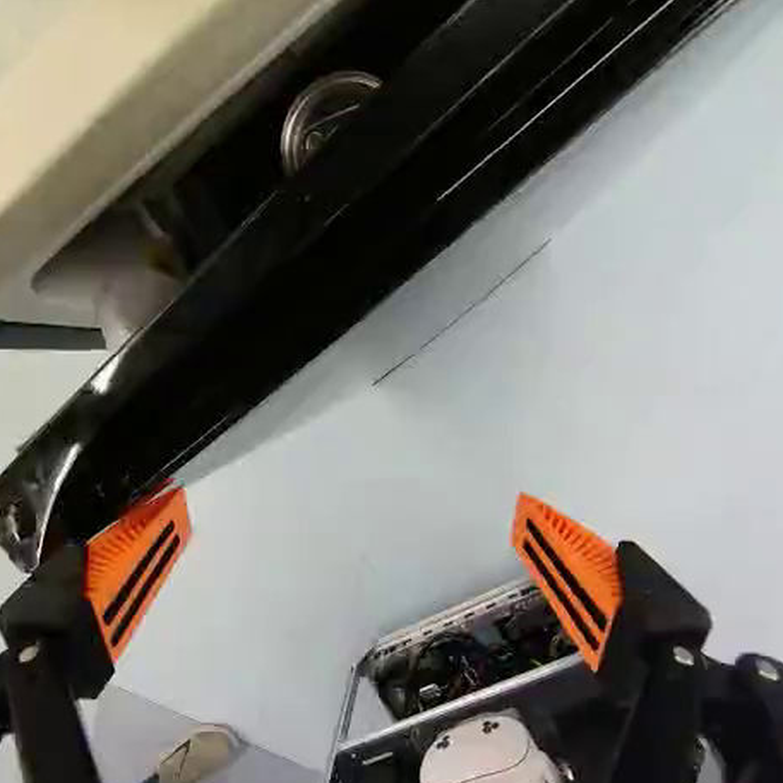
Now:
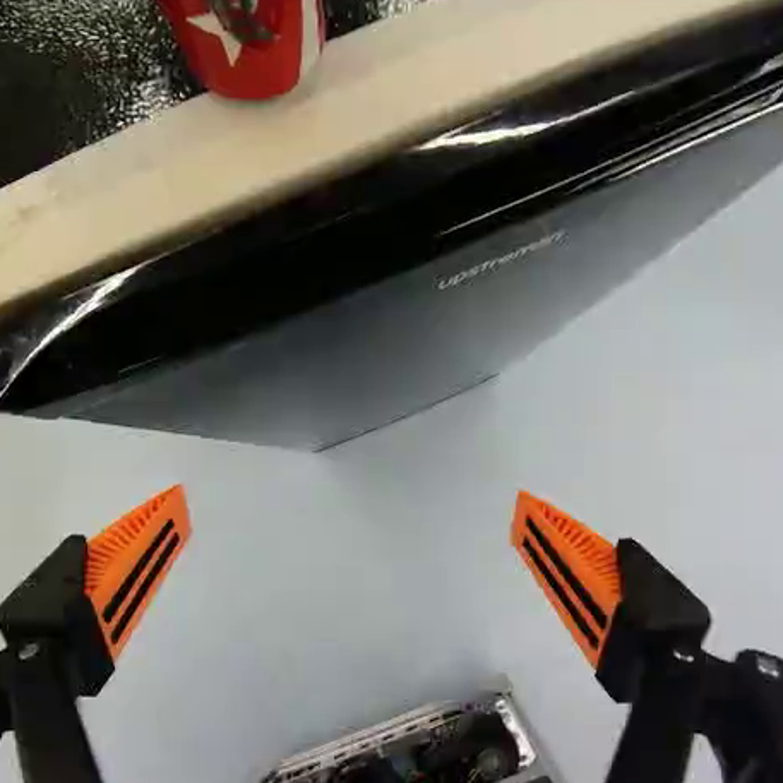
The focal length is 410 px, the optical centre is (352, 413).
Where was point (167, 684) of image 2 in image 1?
[265, 591]
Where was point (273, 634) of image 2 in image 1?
[349, 540]
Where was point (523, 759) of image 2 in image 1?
hidden
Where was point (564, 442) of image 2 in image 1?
[634, 304]
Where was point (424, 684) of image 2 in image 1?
[499, 566]
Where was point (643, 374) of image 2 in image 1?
[732, 202]
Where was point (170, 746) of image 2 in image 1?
[279, 638]
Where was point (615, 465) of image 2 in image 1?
[698, 320]
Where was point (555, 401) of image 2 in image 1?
[622, 257]
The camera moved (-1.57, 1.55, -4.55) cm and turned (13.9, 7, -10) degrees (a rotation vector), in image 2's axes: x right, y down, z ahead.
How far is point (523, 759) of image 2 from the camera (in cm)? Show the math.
Match in image 1: hidden, so can't triangulate
Estimated depth: about 72.7 cm
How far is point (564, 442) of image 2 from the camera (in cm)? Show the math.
Match in image 1: (634, 304)
Lens distortion: small
With the camera's turn undone = (634, 304) rotated by (-13.9, -7, 10) degrees = (566, 451)
Parallax in y = 451 - 442 = 9 px, too small to triangulate
Estimated depth: about 93.2 cm
